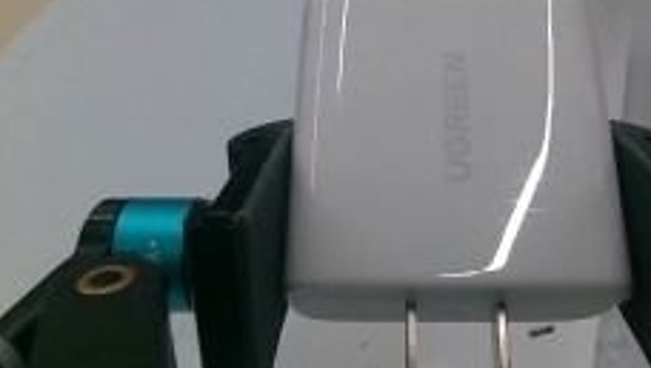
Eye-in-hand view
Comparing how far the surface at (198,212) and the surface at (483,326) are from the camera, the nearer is the surface at (198,212).
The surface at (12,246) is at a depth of 28.7 cm.
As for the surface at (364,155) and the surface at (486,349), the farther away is the surface at (486,349).
